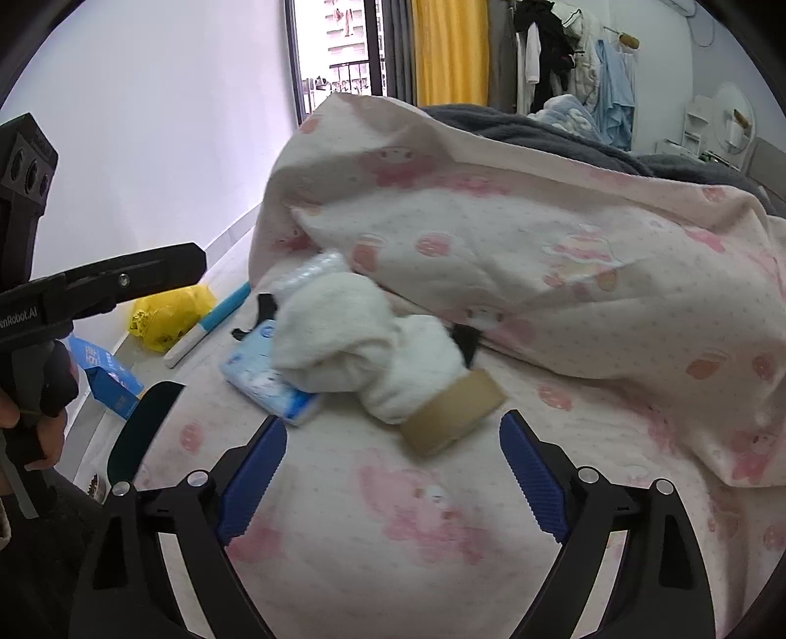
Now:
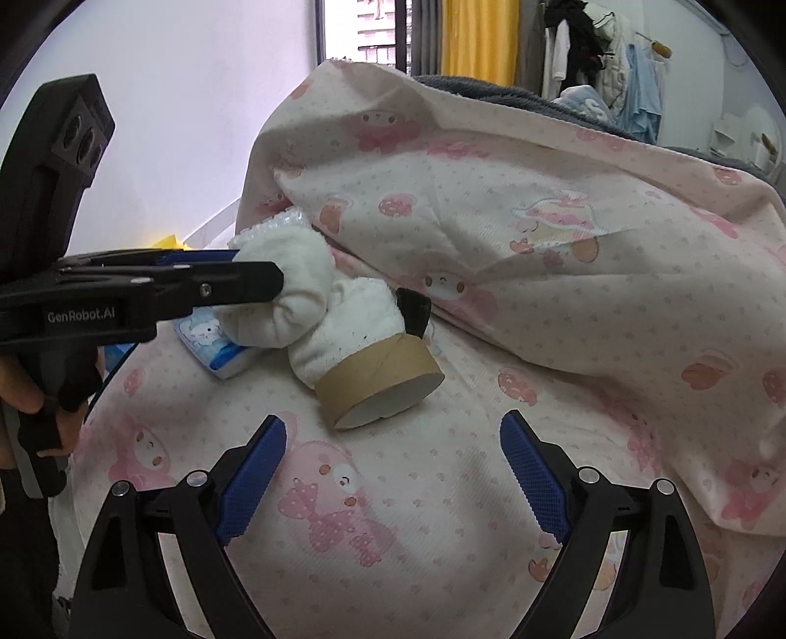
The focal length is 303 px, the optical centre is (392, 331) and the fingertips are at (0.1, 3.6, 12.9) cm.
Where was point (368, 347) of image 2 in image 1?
[446, 383]
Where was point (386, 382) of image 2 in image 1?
[472, 413]
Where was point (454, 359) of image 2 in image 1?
[500, 379]
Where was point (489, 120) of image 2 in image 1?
[507, 158]
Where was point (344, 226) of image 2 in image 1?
[382, 265]
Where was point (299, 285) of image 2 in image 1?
[369, 334]
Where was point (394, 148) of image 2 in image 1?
[412, 183]
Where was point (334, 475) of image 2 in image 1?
[427, 496]
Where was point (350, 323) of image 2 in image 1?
[419, 362]
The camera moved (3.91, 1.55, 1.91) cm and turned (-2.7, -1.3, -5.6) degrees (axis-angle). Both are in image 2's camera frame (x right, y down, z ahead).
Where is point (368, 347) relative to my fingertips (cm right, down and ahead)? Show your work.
In image 1: (446, 383)
Lens distortion: small
Without the rotation = (446, 383) rotated by (2.7, 1.3, 5.6) degrees = (448, 374)
Shift in x = 448 - 368 = 80 px
Pixels from centre = 448 - 392 = 56 px
Depth = (focal length · move right - pixels from centre · move ahead) / shift = (303 · 3.91 - 56 · 1.91) / 80 = (1184.73 - 106.96) / 80 = 1077.77 / 80 = 13.5 cm
Right of the camera = (x - centre x) · depth / focal length = (368 - 392) · 13.5 / 303 = -1.1 cm
Down from the camera = (y - centre y) · depth / focal length = (347 - 331) · 13.5 / 303 = 0.7 cm
From the fingertips = (right, down, depth) - fingertips = (-1.1, 0.7, 13.5) - (0.1, 3.6, 12.9) = (-1.2, -2.9, 0.6) cm
Between the fingers? no
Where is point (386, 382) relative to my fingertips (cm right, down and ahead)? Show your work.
In image 1: (472, 413)
Lens distortion: small
Without the rotation = (472, 413) rotated by (2.7, 1.3, 5.6) degrees = (471, 406)
Shift in x = 471 - 386 = 85 px
Pixels from centre = 471 - 392 = 79 px
Depth = (focal length · move right - pixels from centre · move ahead) / shift = (303 · 3.91 - 79 · 1.91) / 85 = (1184.73 - 150.89) / 85 = 1033.84 / 85 = 12.2 cm
Right of the camera = (x - centre x) · depth / focal length = (386 - 392) · 12.2 / 303 = -0.2 cm
Down from the camera = (y - centre y) · depth / focal length = (382 - 331) · 12.2 / 303 = 2.1 cm
From the fingertips = (right, down, depth) - fingertips = (-0.2, 2.1, 12.2) - (0.1, 3.6, 12.9) = (-0.3, -1.5, -0.7) cm
Between the fingers? maybe
